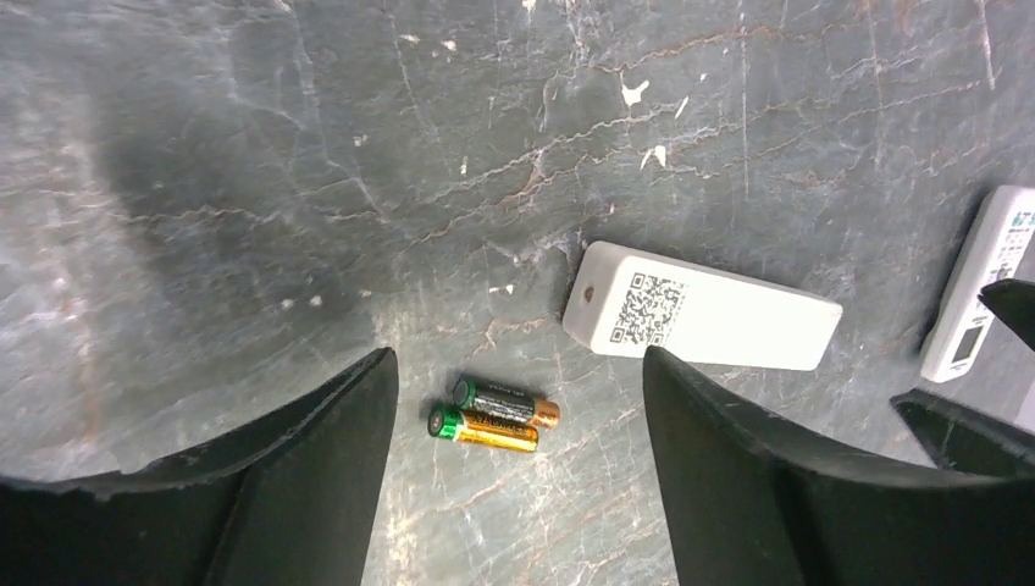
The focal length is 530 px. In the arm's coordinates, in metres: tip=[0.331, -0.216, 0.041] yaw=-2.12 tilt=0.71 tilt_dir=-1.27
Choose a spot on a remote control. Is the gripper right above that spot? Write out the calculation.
Remote control: at (997, 241)
Going straight down, the gripper lands at: (474, 323)
Error right in the picture ≈ 0.337 m
Error up in the picture ≈ -0.015 m (as if seen from straight overhead; perspective puts the point's pixel above the landing spot)
Picture right, in the arm's axes = (cos(yaw), sin(yaw)) = (cos(-2.12), sin(-2.12)) = (-0.522, -0.853)
Picture up, in the arm's axes = (-sin(yaw), cos(yaw)) = (0.853, -0.522)
Move = error right * picture right + error up * picture up = 0.337 * (-0.522, -0.853) + (-0.015) * (0.853, -0.522) = (-0.189, -0.280) m
Target = tip + move = (0.331, -0.216) + (-0.189, -0.280) = (0.142, -0.496) m
Distance to move = sqrt((-0.189)^2 + (-0.280)^2) = 0.338 m
Lined up (within 0.02 m)? 0.338 >= 0.02, so no
